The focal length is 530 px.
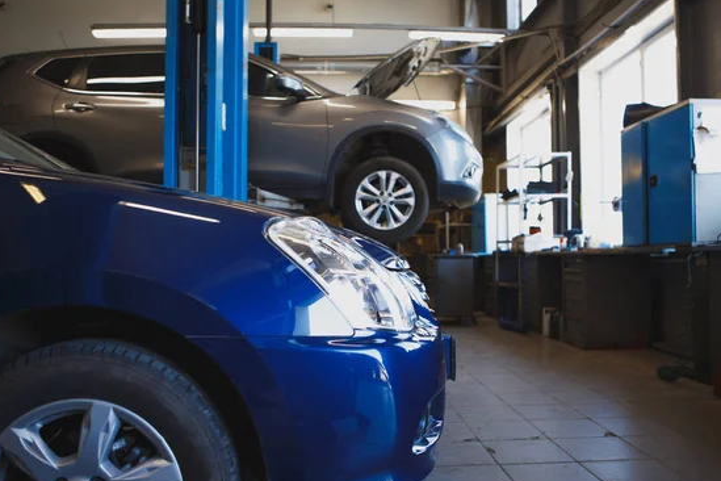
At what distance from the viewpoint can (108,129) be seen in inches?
153

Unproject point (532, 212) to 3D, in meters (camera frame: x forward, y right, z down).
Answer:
(8.36, 2.71, -0.44)

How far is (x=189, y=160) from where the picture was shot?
284 centimetres

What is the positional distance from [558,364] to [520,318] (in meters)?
2.14

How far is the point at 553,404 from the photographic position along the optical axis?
319 centimetres

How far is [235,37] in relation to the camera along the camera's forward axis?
2.97 m

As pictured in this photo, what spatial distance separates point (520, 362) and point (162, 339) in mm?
3897

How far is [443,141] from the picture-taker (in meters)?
4.31

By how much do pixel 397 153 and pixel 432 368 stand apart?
3454 mm

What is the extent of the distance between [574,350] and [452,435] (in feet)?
9.61

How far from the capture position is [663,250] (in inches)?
153

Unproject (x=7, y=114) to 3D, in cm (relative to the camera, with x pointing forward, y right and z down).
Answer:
(393, -260, -92)

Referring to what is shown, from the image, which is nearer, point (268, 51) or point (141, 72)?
point (141, 72)

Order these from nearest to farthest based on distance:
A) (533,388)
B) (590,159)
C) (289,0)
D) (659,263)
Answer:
(533,388) < (659,263) < (590,159) < (289,0)

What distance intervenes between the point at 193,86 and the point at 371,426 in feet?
7.63

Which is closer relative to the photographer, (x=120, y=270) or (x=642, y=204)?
(x=120, y=270)

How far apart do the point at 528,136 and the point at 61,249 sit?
34.1 ft

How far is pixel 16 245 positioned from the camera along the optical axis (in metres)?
1.08

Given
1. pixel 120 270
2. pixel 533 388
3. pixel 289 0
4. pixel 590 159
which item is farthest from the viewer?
pixel 289 0

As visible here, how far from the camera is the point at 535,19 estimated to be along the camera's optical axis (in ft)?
28.1

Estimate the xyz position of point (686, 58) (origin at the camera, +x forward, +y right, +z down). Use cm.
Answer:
(514, 314, -175)

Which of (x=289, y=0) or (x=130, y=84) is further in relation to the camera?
(x=289, y=0)

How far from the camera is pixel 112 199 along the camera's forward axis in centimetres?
114
